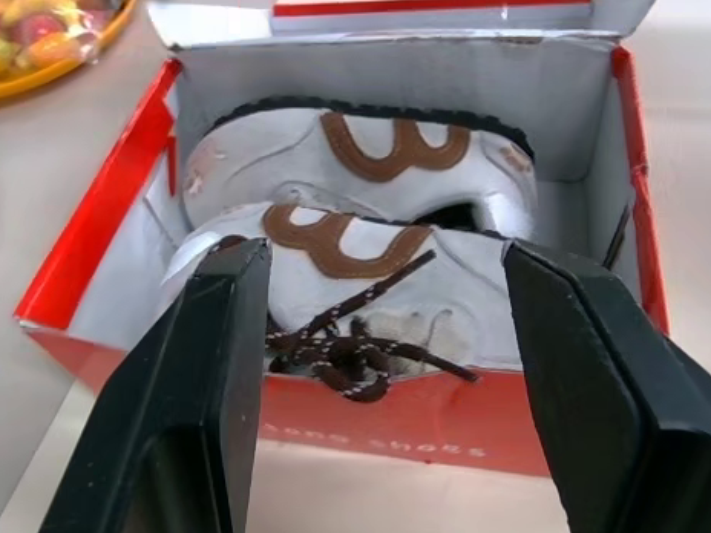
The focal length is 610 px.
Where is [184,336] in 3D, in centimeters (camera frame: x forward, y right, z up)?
(7.1, -2.0, -0.8)

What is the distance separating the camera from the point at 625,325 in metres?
0.071

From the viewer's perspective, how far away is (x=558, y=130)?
0.259 meters

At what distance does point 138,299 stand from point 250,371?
0.630ft

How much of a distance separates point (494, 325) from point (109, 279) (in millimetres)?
147

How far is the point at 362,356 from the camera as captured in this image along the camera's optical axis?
0.171 meters

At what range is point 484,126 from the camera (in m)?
0.250

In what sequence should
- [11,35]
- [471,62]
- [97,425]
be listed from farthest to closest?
[11,35] > [471,62] > [97,425]

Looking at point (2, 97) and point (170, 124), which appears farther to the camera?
point (2, 97)

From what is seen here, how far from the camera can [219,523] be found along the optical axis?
0.068 m

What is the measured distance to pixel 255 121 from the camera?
0.829 ft

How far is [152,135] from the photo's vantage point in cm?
25.4

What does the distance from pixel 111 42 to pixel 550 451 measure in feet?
1.476

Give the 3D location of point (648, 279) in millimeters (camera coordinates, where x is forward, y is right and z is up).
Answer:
(174, 83, -4)

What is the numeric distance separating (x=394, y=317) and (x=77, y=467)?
0.127m

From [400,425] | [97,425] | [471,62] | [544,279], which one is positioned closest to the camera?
[97,425]

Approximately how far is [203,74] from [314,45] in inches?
2.18

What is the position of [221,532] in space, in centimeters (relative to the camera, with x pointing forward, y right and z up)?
(6.9, -1.5, -3.0)

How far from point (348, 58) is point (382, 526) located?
183 millimetres

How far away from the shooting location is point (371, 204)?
0.768 feet

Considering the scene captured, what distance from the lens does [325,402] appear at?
0.192m

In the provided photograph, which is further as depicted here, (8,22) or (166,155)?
(8,22)
